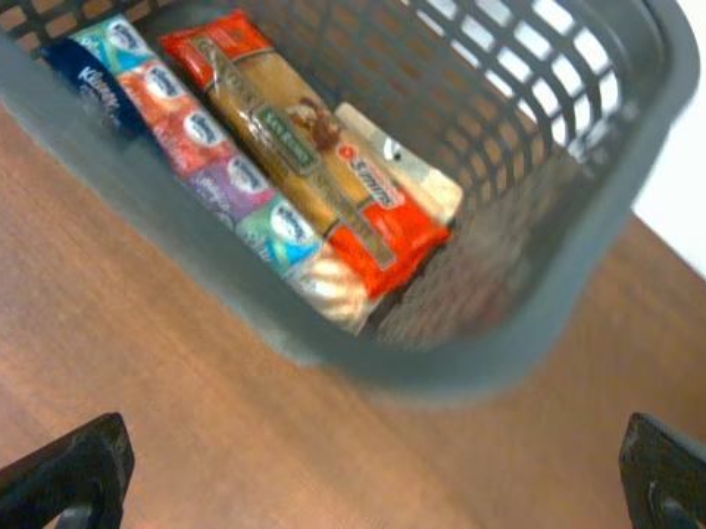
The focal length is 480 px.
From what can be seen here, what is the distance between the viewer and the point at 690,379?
1.674ft

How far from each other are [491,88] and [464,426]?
0.973 feet

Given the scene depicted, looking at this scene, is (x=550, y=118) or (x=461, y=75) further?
(x=461, y=75)

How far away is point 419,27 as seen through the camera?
0.372m

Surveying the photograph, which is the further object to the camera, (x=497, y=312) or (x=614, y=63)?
(x=614, y=63)

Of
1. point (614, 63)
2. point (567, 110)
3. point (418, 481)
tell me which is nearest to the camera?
point (614, 63)

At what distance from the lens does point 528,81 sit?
0.343 metres

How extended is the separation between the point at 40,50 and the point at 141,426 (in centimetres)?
30.9

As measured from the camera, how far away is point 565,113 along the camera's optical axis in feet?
1.069

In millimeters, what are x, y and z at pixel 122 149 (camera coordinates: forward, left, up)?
(167, 79, 40)

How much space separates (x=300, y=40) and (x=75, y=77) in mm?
198

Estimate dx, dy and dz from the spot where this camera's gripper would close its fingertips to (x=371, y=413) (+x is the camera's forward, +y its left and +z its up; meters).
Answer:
(0.329, -0.012, -0.098)

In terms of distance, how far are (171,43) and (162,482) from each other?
37.8 centimetres

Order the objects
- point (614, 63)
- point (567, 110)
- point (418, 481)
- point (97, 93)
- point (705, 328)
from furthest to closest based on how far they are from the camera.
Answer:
point (705, 328), point (418, 481), point (97, 93), point (567, 110), point (614, 63)

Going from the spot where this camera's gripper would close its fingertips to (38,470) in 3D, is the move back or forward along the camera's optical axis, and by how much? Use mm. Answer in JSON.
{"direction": "back", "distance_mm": 22}

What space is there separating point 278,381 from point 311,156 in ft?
0.645

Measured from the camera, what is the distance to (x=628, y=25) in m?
0.275

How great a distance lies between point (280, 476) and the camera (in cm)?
39.0

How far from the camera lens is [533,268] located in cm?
19.2

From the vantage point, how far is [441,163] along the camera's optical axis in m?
0.455

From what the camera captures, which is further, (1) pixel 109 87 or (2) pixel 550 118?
(1) pixel 109 87

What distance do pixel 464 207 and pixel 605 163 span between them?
0.226 meters

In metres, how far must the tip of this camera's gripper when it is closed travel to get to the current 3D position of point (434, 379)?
0.066

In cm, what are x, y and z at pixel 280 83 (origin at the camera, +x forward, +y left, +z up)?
(44.4, 6.7, 16.8)

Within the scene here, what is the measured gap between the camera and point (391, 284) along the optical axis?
1.322 ft

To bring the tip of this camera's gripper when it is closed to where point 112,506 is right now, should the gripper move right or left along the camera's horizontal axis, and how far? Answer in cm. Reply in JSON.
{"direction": "left", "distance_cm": 5.0}

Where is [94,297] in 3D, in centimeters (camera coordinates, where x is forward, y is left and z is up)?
(40.8, 21.5, -2.8)
